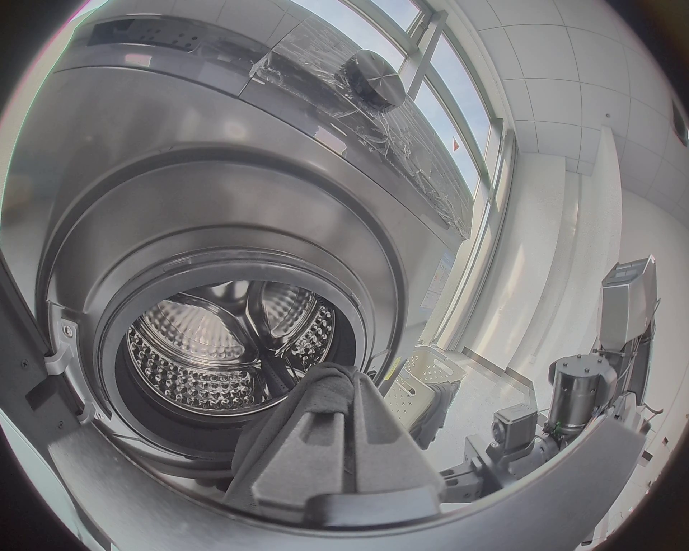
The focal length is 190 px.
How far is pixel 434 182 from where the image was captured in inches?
7.75

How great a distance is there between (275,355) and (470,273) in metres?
1.993

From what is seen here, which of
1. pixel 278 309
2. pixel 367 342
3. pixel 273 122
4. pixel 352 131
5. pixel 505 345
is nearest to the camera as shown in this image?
pixel 273 122

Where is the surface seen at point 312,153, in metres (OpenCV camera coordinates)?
(-0.023, -0.089, 0.119)

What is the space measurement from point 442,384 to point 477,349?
6.208ft

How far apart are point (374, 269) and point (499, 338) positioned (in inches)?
94.03

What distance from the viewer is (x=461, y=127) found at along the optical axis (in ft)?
3.806

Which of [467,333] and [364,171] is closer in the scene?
[364,171]

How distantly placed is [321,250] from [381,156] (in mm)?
103

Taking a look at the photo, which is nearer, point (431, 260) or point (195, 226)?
point (195, 226)

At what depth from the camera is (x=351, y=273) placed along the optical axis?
196 mm

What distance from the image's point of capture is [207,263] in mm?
111

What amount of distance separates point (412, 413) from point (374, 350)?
465 mm

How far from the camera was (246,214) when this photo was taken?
0.395 feet

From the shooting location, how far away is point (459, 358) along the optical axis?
1820 millimetres

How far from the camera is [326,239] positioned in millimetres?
165

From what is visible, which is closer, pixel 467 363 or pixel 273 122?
pixel 273 122

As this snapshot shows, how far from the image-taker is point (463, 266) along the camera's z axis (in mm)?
1715

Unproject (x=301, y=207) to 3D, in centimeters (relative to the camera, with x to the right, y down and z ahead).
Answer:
(-3.4, -5.4, 14.1)

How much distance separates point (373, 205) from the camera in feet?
0.548

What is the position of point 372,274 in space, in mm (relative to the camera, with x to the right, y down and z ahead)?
(32, -1, 212)

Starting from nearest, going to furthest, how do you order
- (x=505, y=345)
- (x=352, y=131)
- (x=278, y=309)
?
(x=352, y=131)
(x=278, y=309)
(x=505, y=345)

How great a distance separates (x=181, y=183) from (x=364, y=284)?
0.626 feet
